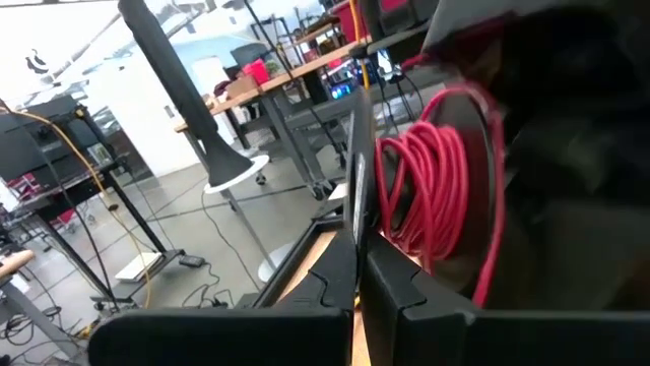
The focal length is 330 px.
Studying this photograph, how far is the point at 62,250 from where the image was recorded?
2.333m

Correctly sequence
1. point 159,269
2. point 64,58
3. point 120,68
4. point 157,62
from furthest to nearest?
1. point 120,68
2. point 64,58
3. point 159,269
4. point 157,62

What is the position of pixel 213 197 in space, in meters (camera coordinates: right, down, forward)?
(-1.380, 0.139, 3.984)

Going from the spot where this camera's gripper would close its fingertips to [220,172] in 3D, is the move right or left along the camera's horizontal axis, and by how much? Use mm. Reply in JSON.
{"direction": "left", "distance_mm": 573}

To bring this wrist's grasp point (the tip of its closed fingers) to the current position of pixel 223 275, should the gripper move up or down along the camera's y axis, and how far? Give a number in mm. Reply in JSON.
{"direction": "down", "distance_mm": 580}

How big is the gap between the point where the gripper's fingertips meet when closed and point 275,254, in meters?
2.072

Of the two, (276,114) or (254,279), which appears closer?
(254,279)

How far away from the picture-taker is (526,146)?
4.22 inches

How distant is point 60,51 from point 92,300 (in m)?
3.542

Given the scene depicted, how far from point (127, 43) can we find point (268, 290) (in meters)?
5.815

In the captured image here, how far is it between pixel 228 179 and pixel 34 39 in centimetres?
375.1

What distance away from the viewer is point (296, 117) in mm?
2404

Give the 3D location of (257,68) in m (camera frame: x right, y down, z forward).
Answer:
(-0.525, -0.879, 2.455)

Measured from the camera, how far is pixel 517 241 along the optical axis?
103 millimetres

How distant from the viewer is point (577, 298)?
8.9 cm

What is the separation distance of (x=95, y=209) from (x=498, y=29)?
4.223 metres

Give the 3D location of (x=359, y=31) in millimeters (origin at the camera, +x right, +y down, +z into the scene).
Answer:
(85, -421, 890)

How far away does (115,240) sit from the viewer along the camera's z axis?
11.113ft

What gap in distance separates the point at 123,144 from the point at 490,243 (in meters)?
5.947

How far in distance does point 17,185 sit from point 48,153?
251 millimetres

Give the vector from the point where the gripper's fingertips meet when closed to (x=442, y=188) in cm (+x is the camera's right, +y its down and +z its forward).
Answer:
(3.0, -1.8, 0.6)

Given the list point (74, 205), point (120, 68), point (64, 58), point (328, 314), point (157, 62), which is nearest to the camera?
point (328, 314)

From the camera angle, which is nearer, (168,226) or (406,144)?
(406,144)

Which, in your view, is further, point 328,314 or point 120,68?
point 120,68

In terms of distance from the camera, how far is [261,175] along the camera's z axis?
3.998 m

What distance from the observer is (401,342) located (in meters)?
0.061

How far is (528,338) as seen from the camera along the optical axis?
0.034m
